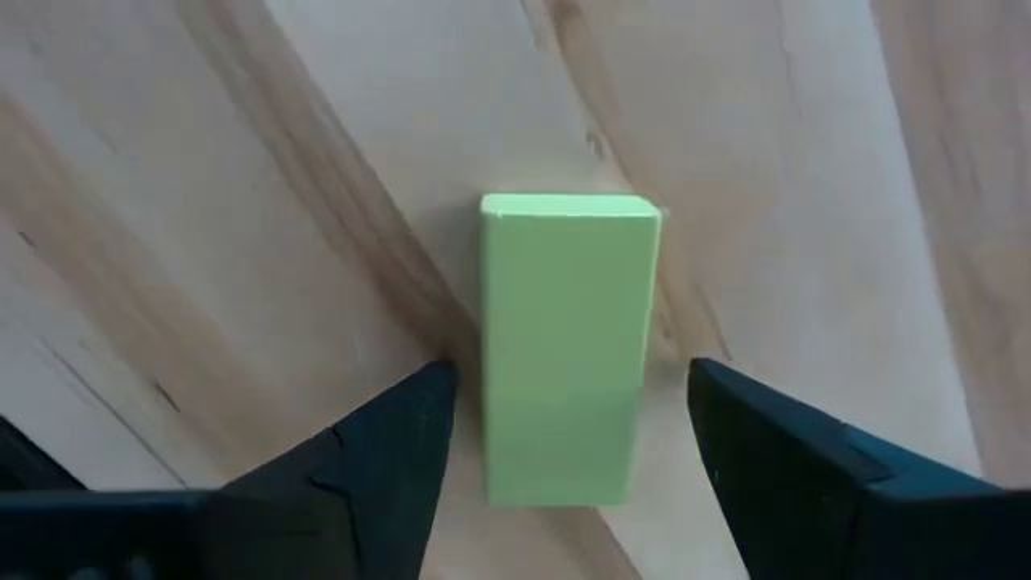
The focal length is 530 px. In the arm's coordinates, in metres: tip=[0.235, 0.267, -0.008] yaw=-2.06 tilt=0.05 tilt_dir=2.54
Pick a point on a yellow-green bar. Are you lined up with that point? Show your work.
Yellow-green bar: pixel (567, 348)
Going straight down, the gripper lands at: (577, 379)
Gap right in the picture ≈ -0.003 m
Gap up in the picture ≈ 0.014 m
Picture right, in the arm's axes = (cos(yaw), sin(yaw)) = (cos(-2.06), sin(-2.06)) = (-0.470, -0.883)
Picture up, in the arm's axes = (-sin(yaw), cos(yaw)) = (0.883, -0.470)
Move = gap right × picture right + gap up × picture up = -0.003 × (-0.470, -0.883) + 0.014 × (0.883, -0.470) = (0.014, -0.004) m
New position = tip + move = (0.235, 0.267) + (0.014, -0.004) = (0.249, 0.263) m
Length of the move = √(0.014² + (-0.004)²) = 0.015 m
Lined up (within 0.02 m)? 0.015 < 0.02, so yes
